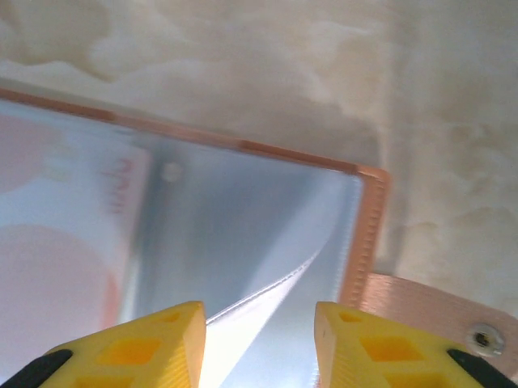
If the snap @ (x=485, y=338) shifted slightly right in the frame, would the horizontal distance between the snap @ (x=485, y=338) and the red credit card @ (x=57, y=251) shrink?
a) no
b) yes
a)
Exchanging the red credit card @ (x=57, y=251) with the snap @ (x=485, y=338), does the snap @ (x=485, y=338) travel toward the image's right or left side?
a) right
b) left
b)
